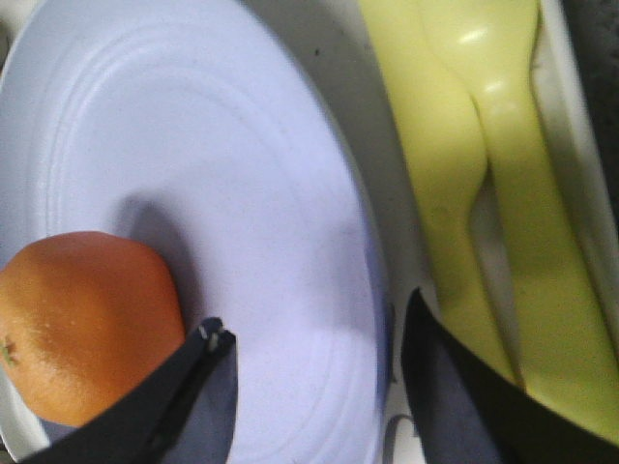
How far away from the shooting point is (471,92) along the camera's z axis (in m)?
0.118

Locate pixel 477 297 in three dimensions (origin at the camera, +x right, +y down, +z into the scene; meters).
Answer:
(0.044, 0.020, 0.124)

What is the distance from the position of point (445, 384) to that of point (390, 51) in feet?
0.283

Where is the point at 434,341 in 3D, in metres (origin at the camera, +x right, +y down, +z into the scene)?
(0.026, 0.024, 0.095)

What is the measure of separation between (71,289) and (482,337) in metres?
0.126

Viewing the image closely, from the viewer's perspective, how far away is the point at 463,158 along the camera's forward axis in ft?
0.399

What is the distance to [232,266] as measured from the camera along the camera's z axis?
17.6 centimetres

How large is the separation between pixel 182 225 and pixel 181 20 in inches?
2.94

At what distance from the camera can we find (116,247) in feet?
0.572

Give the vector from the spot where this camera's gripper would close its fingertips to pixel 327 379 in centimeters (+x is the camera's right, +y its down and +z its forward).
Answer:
(0.4, 1.9, 3.8)

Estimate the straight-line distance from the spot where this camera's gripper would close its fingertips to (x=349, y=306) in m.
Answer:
0.031

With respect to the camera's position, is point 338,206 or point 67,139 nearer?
point 338,206

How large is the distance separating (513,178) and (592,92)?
2.6 cm

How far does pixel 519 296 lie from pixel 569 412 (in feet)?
0.095

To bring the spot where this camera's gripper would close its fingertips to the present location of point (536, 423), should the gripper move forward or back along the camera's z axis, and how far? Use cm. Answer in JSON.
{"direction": "back", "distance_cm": 4.8}

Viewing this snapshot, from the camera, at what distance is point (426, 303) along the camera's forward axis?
135 mm

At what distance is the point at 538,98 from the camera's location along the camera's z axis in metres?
0.110

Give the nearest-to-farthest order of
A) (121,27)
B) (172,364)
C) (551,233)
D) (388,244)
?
(172,364) < (551,233) < (388,244) < (121,27)

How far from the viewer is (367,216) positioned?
0.456ft

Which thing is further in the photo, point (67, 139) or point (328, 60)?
point (67, 139)

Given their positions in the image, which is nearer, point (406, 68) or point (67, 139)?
point (406, 68)

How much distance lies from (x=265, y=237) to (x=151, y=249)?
5.5 centimetres

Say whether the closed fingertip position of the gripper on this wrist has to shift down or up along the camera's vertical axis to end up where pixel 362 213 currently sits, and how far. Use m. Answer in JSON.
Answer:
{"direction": "up", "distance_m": 0.034}

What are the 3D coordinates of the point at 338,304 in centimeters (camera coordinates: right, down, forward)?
(1.0, 2.6, 14.9)

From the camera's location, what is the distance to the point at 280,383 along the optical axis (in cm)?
16.7

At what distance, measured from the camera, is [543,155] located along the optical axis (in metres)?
0.110

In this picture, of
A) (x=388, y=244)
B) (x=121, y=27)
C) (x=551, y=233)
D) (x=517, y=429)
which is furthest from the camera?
(x=121, y=27)
